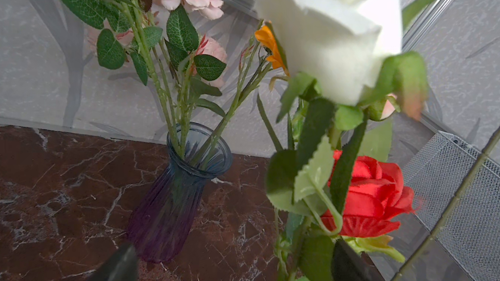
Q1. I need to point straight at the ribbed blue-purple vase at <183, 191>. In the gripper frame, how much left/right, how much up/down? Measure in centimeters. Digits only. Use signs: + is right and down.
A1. (-7.0, 17.2)

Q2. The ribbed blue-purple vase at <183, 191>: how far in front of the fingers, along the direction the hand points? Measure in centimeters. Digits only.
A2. 21.8

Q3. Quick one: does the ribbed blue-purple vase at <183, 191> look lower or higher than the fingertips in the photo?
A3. higher

